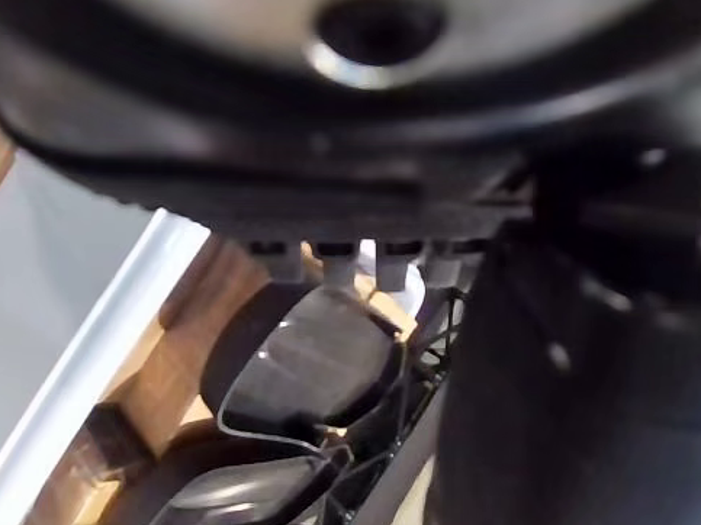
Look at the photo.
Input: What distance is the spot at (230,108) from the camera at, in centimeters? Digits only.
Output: 5.0
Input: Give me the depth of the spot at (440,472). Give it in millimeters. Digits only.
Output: 63
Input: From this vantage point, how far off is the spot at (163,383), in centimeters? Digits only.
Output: 34.2
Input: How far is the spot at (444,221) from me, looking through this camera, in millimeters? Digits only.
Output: 72
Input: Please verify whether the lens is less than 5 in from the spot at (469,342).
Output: Yes.
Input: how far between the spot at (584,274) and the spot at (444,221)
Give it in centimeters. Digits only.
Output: 2.9
